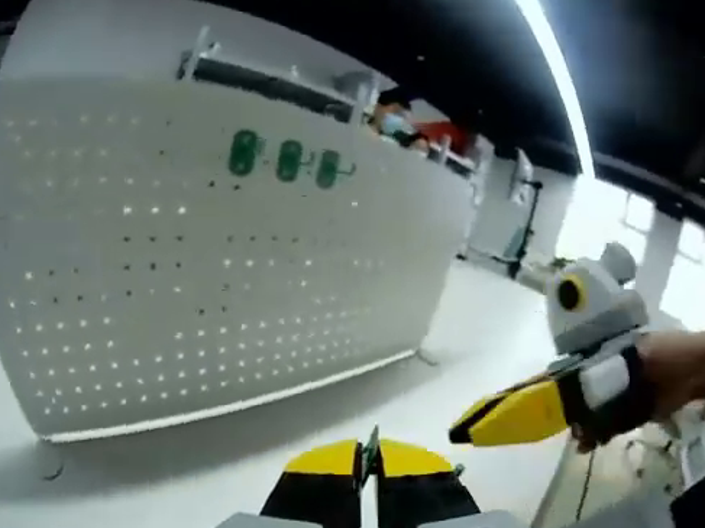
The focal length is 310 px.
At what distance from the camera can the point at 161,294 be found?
0.252 meters

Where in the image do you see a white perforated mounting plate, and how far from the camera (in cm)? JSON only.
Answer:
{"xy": [213, 261], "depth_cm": 28.1}

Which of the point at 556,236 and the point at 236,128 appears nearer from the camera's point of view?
the point at 236,128

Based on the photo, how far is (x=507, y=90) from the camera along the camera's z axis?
3101mm

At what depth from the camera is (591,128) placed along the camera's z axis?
2.991m

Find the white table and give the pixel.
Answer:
(112, 505)

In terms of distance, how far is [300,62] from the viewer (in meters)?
2.592

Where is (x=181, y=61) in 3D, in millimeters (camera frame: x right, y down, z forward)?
(-1411, -1725, 1852)

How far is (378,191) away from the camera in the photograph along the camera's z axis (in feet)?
1.307

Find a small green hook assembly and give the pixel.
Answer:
(368, 452)

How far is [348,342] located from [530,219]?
2.039 metres

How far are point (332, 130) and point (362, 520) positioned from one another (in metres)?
0.421

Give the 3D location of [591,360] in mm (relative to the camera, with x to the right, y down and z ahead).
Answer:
(136, 51, 129)

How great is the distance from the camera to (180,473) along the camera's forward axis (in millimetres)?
232

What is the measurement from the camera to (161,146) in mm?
210

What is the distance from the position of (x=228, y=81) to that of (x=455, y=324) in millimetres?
2494

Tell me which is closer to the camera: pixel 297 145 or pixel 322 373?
pixel 297 145

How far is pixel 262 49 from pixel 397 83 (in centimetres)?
179.4

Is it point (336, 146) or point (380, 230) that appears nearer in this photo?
point (336, 146)

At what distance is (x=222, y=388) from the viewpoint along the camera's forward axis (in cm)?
33.3
